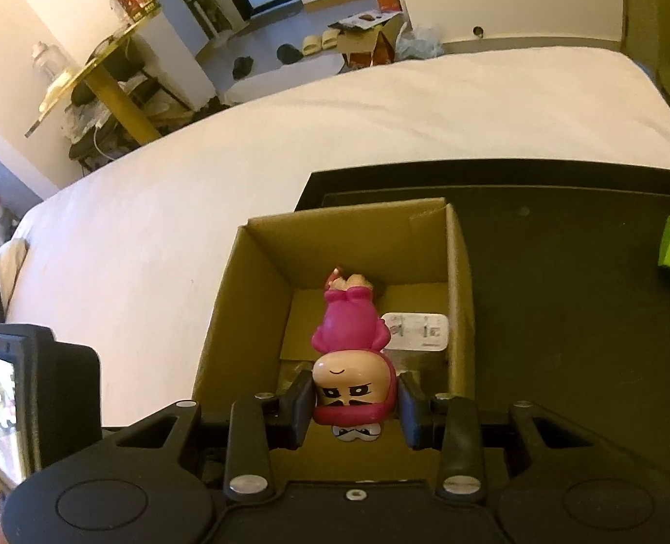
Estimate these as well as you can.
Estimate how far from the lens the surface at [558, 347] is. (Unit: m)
about 0.213 metres

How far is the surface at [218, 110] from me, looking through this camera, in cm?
about 149.7 centimetres

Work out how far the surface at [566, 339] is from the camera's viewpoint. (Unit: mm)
about 213 millimetres

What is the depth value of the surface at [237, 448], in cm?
about 6.6 centimetres

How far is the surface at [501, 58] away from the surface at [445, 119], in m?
about 0.156 metres

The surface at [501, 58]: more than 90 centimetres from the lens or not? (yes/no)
no

